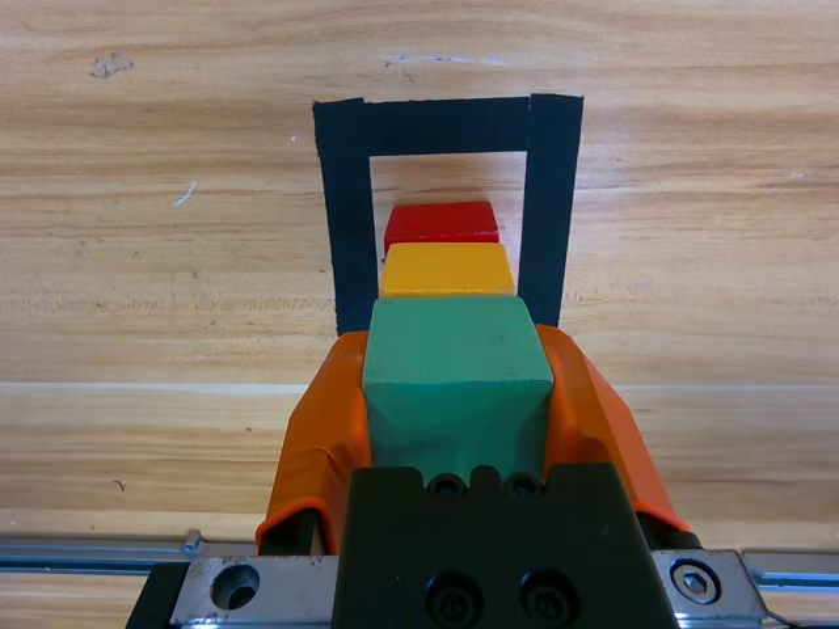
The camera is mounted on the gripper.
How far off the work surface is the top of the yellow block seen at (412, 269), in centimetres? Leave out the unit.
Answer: 7.9
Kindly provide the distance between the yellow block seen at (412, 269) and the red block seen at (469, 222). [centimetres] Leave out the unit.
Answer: 4.5
